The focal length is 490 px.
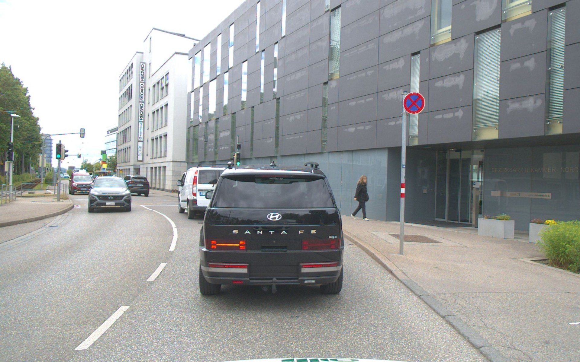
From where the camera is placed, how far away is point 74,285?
711cm

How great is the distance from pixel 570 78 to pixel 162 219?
13.8 metres

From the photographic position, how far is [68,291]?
677cm

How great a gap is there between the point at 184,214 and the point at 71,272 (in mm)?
12657

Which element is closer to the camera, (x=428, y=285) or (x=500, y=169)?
(x=428, y=285)

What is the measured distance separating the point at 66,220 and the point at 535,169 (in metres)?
17.0

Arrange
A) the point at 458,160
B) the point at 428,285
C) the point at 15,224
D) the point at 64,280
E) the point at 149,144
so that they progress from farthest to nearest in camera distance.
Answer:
the point at 149,144
the point at 458,160
the point at 15,224
the point at 64,280
the point at 428,285

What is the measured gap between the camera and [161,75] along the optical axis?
60.4 m

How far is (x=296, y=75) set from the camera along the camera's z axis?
26.4m

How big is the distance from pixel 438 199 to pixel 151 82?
179ft

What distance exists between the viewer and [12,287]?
702cm

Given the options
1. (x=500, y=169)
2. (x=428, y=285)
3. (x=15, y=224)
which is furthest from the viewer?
(x=500, y=169)

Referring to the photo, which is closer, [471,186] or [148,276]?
[148,276]

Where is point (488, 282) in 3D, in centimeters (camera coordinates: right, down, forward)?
(290, 149, 731)

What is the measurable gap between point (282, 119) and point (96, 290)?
70.7 feet

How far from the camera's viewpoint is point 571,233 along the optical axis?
8.93m

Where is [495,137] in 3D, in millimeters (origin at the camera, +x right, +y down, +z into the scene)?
(5969, -1145, 14512)

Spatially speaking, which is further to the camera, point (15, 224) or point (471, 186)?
point (471, 186)

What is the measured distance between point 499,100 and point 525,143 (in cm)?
231

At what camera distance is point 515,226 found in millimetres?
17163

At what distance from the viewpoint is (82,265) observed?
8.89 meters

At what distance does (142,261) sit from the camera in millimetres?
9097

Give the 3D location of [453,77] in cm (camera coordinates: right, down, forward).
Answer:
(518, -314, 1589)
